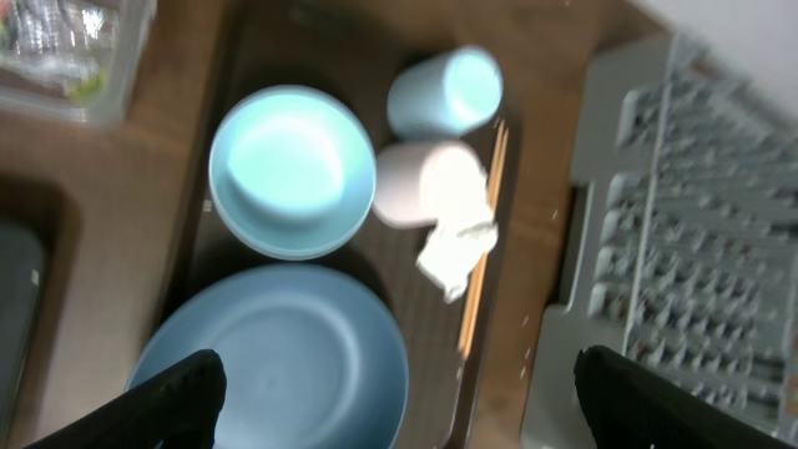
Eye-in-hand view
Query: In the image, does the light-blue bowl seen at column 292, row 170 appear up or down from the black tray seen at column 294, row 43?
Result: down
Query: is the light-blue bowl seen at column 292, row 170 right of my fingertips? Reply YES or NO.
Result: NO
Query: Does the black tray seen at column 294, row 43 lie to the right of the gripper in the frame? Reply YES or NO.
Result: NO
